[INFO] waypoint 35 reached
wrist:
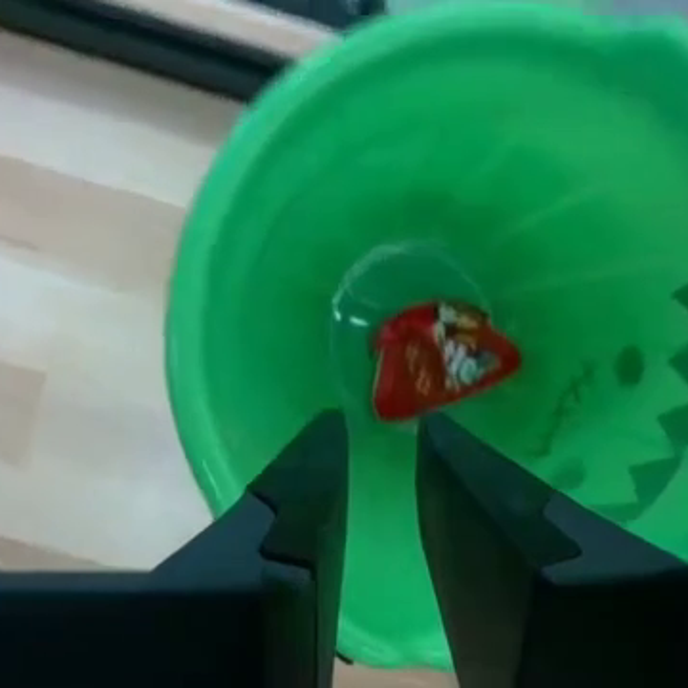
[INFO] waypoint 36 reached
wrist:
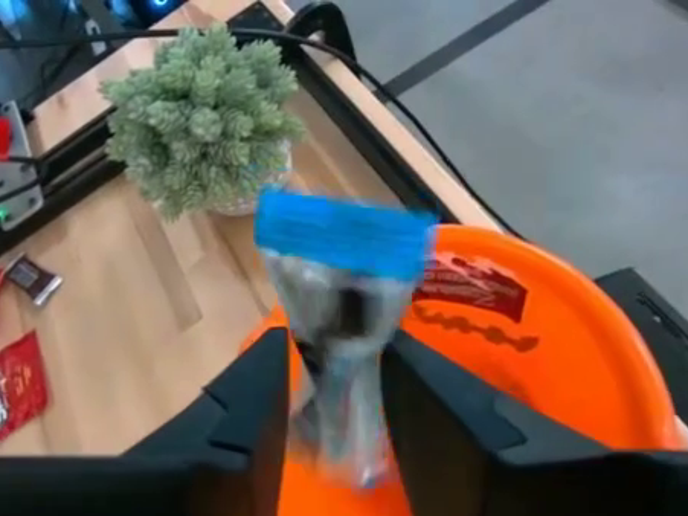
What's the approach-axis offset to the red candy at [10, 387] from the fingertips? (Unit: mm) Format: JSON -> {"answer_mm": 273}
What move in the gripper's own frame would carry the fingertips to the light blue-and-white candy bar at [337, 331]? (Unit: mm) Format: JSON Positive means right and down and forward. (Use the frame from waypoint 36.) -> {"right_mm": -3, "down_mm": -10, "forward_mm": -8}
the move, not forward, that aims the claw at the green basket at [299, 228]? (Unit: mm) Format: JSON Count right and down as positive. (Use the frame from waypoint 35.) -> {"right_mm": -23, "down_mm": -16}
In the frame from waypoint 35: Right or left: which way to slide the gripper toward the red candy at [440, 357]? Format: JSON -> {"answer": "right"}
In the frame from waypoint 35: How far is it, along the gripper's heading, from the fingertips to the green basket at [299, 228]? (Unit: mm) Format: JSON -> {"answer_mm": 117}
